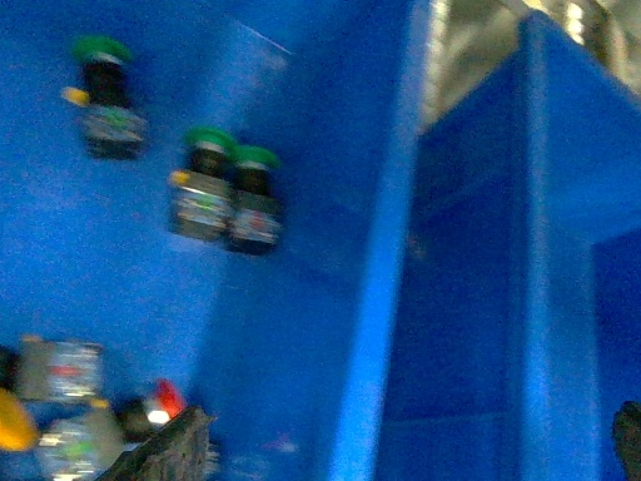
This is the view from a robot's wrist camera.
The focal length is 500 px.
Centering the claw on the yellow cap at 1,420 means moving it 7.3 inches left and 4.0 inches down.
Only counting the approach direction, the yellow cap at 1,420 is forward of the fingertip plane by 4.2 inches.
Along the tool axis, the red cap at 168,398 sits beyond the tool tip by 6.3 inches.
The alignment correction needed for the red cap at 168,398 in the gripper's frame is 4.9 inches left and 5.2 inches down.
